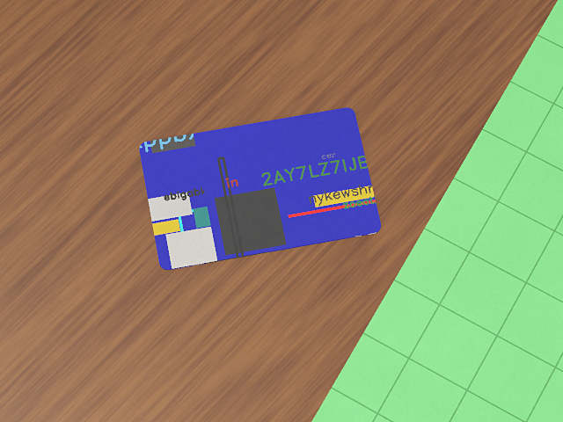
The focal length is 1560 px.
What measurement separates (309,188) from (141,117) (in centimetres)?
7.3

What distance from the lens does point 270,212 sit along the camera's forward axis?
23.52 inches

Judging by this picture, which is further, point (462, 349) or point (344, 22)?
point (344, 22)

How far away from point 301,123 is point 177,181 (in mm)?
54

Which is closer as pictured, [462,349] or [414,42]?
[462,349]

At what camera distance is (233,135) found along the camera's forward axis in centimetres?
60.9

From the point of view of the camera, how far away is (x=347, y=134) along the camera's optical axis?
0.61 meters

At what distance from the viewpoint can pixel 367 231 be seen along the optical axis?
595 millimetres

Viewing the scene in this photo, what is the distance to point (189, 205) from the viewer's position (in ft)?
1.96

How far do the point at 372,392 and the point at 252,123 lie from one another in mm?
117

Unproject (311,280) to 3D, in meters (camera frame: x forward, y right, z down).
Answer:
(0.588, 0.011, 0.026)

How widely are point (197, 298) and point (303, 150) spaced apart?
73 millimetres

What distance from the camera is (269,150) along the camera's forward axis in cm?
60.7

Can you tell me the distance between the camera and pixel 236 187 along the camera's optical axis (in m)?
0.60

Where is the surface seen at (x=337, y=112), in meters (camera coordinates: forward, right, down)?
(0.614, 0.022, -0.039)

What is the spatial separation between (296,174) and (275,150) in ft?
0.04

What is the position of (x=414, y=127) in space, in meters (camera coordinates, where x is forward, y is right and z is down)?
(0.613, 0.052, -0.033)

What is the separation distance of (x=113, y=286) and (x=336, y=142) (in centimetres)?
10.4

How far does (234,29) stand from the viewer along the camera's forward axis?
2.060 feet

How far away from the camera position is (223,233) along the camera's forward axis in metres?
0.59
